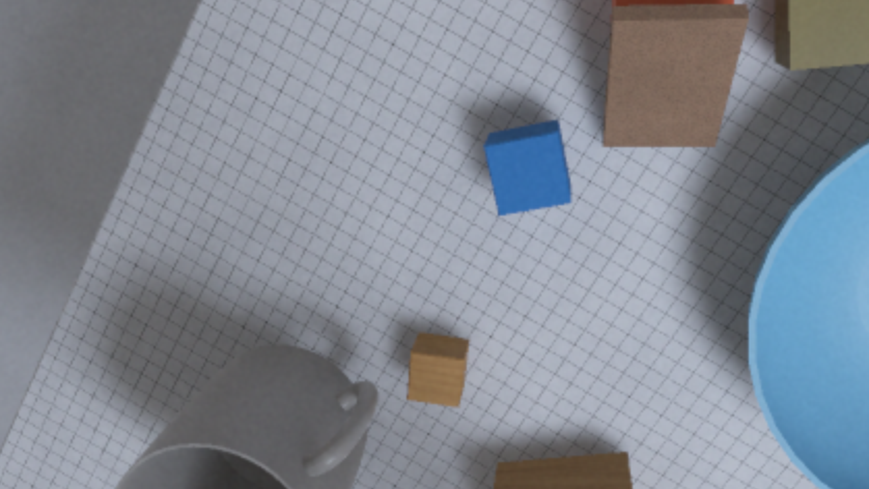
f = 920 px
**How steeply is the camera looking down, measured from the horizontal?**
71°.

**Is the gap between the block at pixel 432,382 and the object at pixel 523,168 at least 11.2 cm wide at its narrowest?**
No.

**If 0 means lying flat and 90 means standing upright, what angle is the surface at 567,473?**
90°.

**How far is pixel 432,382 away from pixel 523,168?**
11.8 cm.

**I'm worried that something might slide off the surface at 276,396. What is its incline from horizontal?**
89°.

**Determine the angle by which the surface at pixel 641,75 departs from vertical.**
46°.

